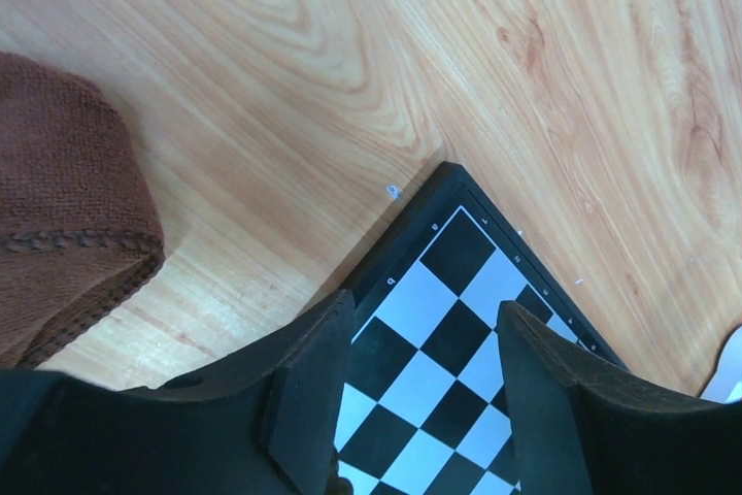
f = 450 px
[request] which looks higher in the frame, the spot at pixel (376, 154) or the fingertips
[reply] the spot at pixel (376, 154)
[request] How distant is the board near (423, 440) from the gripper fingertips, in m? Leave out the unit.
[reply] 0.113
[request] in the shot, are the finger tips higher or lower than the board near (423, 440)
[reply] higher
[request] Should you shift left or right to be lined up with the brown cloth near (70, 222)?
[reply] left
